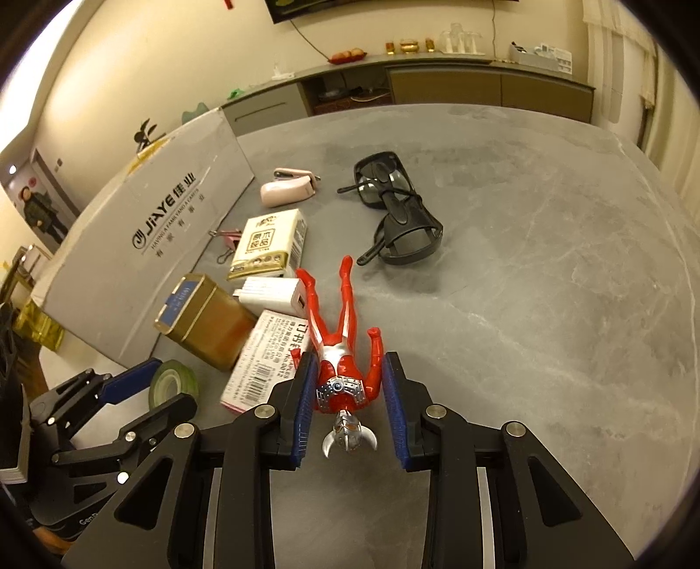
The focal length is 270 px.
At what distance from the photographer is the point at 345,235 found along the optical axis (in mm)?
228

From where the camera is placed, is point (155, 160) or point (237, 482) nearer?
point (237, 482)

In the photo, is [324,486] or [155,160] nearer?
[324,486]

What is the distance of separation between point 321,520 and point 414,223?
19.4 cm

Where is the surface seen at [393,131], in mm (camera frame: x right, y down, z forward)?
(68, -232, 342)

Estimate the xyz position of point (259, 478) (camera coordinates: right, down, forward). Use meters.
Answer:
(-0.021, 0.046, 0.052)

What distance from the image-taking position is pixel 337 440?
0.330 ft

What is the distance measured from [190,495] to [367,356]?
12.8 cm

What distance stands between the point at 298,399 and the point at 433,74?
1455 millimetres

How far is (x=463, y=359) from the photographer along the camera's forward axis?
14.4 cm

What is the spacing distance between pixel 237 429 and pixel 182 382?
0.105 m

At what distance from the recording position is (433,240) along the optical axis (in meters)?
0.168

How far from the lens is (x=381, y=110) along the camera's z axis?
411 mm

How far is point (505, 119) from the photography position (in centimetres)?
31.5

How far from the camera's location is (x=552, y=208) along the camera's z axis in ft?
0.629

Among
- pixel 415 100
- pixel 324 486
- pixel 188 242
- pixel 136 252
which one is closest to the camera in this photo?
pixel 324 486

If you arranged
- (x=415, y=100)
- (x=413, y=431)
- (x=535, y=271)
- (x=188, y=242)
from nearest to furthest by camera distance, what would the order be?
1. (x=413, y=431)
2. (x=535, y=271)
3. (x=188, y=242)
4. (x=415, y=100)

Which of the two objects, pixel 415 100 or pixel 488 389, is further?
pixel 415 100

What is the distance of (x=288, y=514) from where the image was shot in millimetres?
111

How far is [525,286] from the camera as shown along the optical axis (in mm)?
158

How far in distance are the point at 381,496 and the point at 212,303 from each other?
14.7cm

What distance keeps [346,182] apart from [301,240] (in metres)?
0.099

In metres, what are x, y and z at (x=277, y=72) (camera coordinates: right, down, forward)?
(-0.458, -1.446, 1.319)
